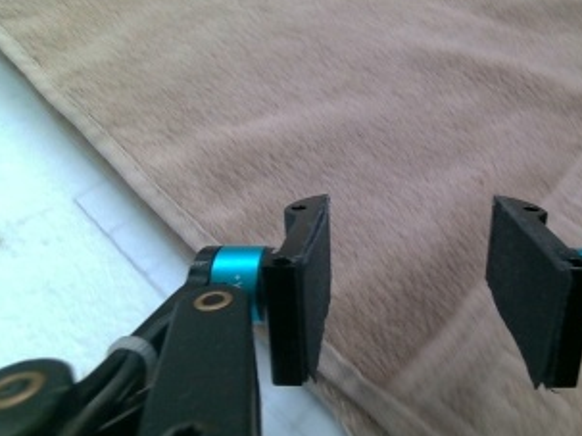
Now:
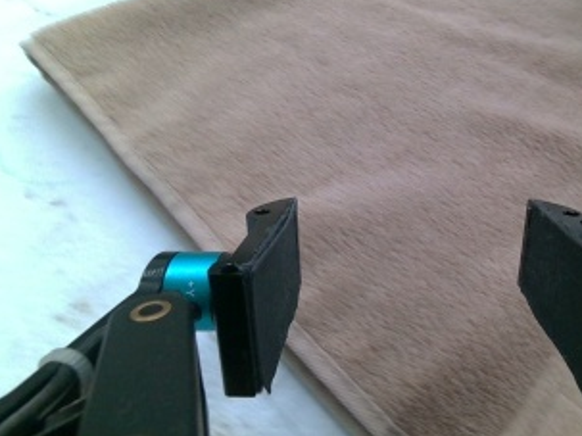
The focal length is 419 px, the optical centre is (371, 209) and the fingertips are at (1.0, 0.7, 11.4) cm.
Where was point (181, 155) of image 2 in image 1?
[108, 92]
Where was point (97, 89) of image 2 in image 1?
[20, 30]
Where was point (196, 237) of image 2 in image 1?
[121, 168]
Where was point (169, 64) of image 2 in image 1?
[104, 11]
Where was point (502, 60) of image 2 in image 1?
[449, 4]
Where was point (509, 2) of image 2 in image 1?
out of view
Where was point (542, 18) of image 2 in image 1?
out of view
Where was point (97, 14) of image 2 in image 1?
out of view
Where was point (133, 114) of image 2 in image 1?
[60, 55]
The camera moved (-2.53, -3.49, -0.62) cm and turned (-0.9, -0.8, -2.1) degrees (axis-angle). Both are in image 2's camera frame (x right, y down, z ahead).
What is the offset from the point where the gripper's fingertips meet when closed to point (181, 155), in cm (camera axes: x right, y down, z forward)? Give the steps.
In image 1: (108, 92)
Lens distortion: small
With the camera's turn undone = (108, 92) rotated by (0.9, 0.8, 2.1) degrees = (119, 76)
Disparity in y = 76 - 155 = -79 px
Pixels from centre = 76 - 209 = -133 px
Depth = (focal length * move down - pixels from centre * move ahead) / disparity = (419 * (-3.49) - (-133) * (-0.62)) / (-79) = (-1462.31 - 82.46) / (-79) = -1544.77 / (-79) = 19.6 cm
Right of the camera = (x - centre x) * depth / focal length = (181 - 371) * 19.6 / 419 = -8.9 cm
Down from the camera = (y - centre y) * depth / focal length = (155 - 209) * 19.6 / 419 = -2.5 cm
Offset = (right, down, depth) - fingertips = (-8.9, -2.5, 19.6) - (1.0, 0.7, 11.4) = (-9.9, -3.2, 8.2) cm
Between the fingers? no
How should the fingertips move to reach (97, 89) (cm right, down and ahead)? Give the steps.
In image 1: (20, 30)
Lens distortion: small
With the camera's turn undone = (20, 30) rotated by (0.9, 0.8, 2.1) degrees = (34, 12)
Disparity in y = 12 - 89 = -77 px
Pixels from centre = 12 - 209 = -197 px
Depth = (focal length * move down - pixels from centre * move ahead) / disparity = (419 * (-3.49) - (-197) * (-0.62)) / (-77) = (-1462.31 - 122.14) / (-77) = -1584.45 / (-77) = 20.6 cm
Right of the camera ~ -13.7 cm
Down from the camera ~ -6.0 cm
Offset = (right, down, depth) - fingertips = (-13.7, -6.0, 20.6) - (1.0, 0.7, 11.4) = (-14.7, -6.7, 9.2) cm
Between the fingers? no
